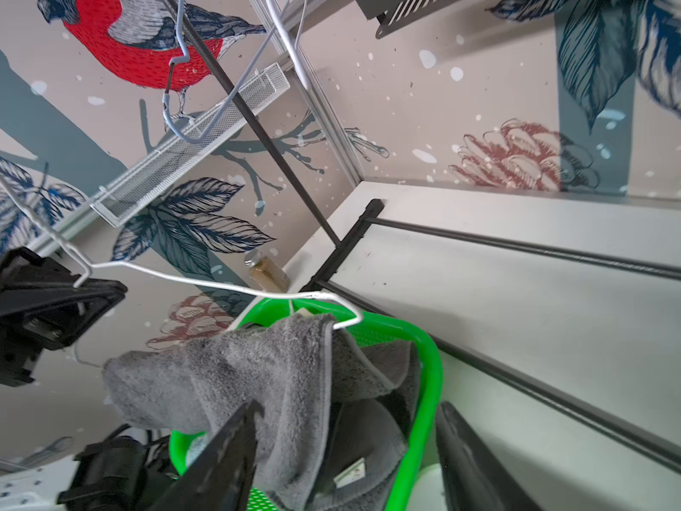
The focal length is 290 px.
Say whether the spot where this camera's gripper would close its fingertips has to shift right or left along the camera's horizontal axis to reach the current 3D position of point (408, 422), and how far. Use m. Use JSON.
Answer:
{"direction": "right", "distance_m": 0.067}

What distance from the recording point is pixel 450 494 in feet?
0.27

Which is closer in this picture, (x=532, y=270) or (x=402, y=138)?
(x=532, y=270)

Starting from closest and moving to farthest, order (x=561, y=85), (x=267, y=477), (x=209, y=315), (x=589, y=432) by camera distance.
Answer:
1. (x=267, y=477)
2. (x=589, y=432)
3. (x=561, y=85)
4. (x=209, y=315)

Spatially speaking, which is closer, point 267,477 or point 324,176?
point 267,477

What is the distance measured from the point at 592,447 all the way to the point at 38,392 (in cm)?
93.2

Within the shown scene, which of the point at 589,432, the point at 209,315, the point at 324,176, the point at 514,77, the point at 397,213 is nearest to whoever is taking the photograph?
the point at 589,432

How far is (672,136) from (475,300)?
1.024 feet

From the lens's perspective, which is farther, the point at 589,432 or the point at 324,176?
the point at 324,176

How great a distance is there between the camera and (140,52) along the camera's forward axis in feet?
1.88

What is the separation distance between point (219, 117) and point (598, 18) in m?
0.64

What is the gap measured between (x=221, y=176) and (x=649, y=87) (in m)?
0.77

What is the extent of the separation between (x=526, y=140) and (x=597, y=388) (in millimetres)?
376

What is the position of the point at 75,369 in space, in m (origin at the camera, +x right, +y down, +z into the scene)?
(-0.574, 0.229, 0.632)

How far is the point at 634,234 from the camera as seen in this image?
372 millimetres

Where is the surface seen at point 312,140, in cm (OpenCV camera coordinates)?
(-8.1, -31.1, 82.8)

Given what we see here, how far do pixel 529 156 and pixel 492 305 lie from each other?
278mm

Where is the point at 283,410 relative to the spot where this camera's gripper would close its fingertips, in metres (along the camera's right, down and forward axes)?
(-0.046, 0.063, 0.130)

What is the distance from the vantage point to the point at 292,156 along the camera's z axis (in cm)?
80.4

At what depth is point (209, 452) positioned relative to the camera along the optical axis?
2.85 inches

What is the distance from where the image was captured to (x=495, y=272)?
1.446 ft

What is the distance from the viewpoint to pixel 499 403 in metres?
0.33

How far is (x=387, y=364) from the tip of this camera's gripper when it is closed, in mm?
228

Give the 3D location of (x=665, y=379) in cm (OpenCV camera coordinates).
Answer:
(31.7, 11.3, 27.5)

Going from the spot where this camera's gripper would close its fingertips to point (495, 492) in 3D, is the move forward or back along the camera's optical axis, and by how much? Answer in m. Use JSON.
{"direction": "back", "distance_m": 0.035}

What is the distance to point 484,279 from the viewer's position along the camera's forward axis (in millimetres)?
443

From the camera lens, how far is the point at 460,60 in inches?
18.86
